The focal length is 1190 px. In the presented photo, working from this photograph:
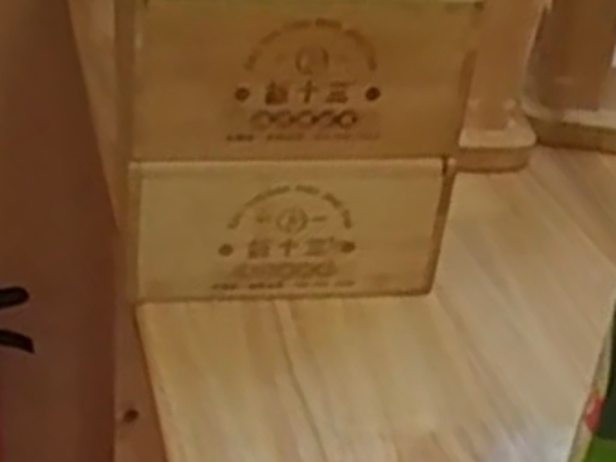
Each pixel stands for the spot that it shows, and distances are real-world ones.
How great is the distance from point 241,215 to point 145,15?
11.2 centimetres

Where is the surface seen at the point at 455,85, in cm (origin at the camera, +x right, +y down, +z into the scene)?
(7.0, -6.9, 56.4)

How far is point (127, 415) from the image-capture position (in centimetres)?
107.9

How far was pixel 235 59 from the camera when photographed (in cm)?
53.3

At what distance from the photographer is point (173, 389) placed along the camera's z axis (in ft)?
1.80

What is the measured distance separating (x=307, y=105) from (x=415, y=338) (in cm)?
13.3

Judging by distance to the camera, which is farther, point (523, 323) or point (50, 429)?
point (50, 429)

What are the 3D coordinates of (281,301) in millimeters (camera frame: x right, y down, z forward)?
(-13, 36, 610)

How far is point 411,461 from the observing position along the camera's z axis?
529 mm

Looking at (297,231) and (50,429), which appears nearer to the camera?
(297,231)

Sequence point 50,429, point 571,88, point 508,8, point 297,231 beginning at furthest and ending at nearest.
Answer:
point 50,429, point 571,88, point 508,8, point 297,231

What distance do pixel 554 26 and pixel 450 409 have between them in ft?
1.01

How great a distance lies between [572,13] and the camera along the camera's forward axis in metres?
0.74

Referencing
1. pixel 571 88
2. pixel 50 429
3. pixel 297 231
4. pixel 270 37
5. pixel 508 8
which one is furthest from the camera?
pixel 50 429

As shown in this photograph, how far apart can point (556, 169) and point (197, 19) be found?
336mm

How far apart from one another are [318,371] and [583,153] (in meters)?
0.29

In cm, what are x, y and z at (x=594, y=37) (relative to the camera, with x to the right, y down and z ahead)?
(18.3, -12.3, 75.1)

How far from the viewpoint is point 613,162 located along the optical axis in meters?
0.77

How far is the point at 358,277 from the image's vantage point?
0.61 metres

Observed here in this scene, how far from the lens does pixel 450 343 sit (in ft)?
1.96

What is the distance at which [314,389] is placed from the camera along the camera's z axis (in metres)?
0.56

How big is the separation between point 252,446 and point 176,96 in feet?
0.52

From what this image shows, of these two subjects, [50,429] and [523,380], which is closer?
[523,380]
